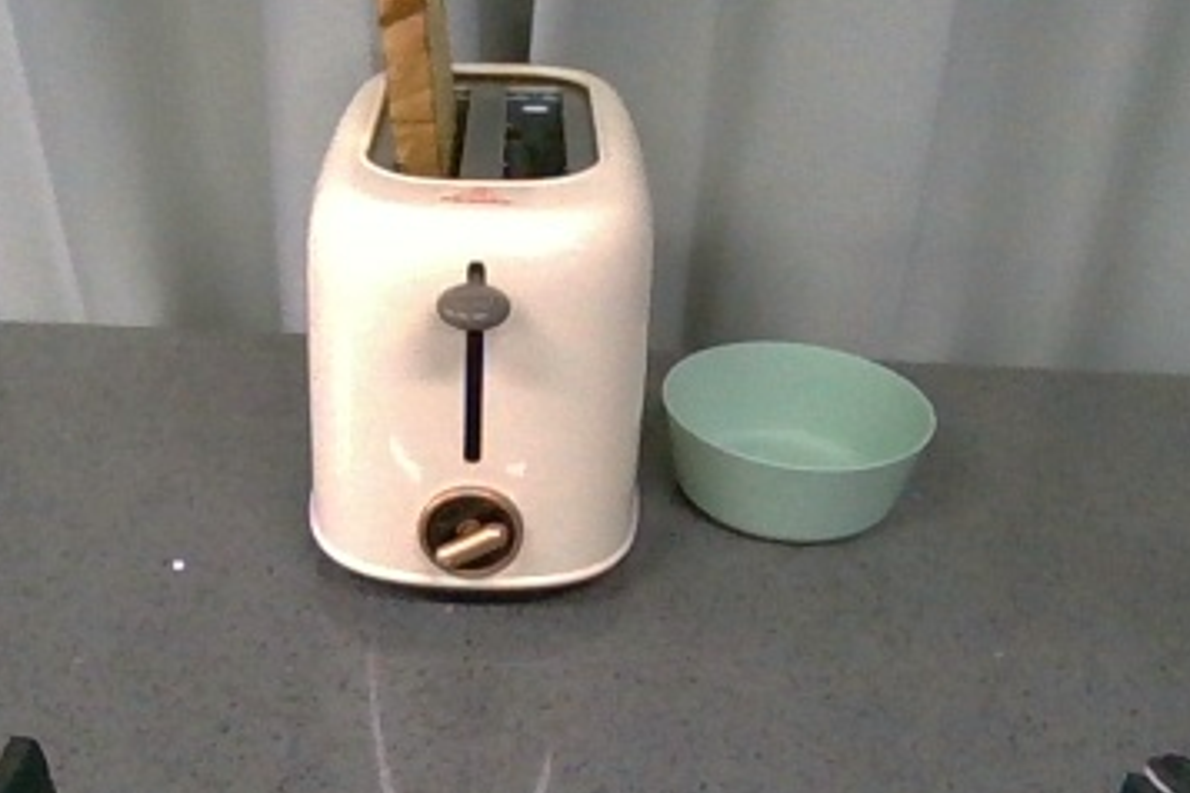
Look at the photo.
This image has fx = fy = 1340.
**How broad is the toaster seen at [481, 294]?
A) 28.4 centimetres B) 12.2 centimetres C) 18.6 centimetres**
B)

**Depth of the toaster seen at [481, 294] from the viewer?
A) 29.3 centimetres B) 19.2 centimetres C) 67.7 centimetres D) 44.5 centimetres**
D)

